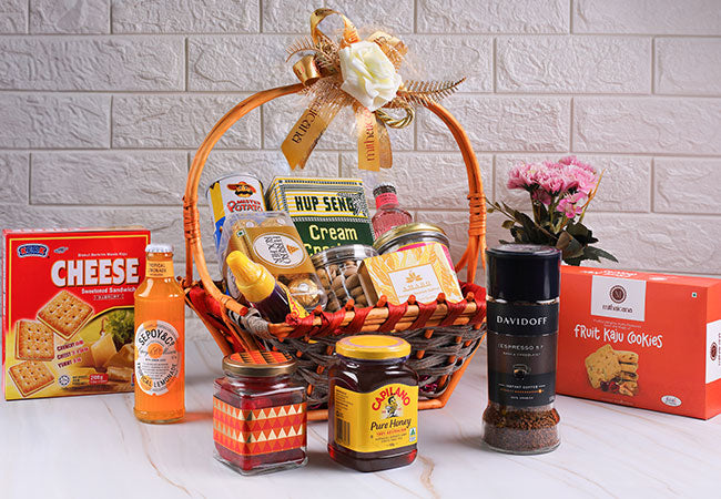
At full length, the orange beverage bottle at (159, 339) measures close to 165 millimetres.
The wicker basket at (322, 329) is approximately 292 millimetres in width.
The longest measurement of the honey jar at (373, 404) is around 113 millimetres.
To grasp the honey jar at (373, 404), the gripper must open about 74 millimetres.
